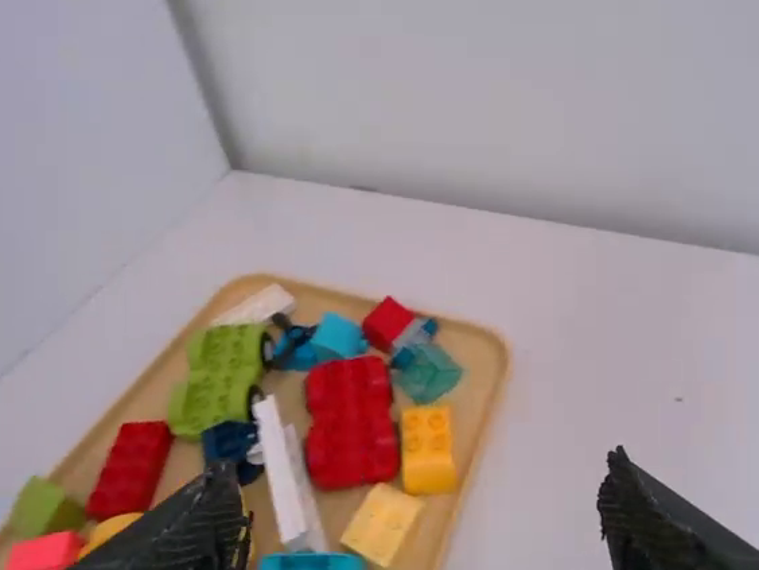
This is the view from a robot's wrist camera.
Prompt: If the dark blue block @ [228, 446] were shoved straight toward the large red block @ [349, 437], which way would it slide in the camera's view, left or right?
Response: right

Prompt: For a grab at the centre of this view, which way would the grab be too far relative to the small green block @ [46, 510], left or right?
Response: right

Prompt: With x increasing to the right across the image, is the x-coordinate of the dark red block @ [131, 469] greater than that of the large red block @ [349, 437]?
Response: no

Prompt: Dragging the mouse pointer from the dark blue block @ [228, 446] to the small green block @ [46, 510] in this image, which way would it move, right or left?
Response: left

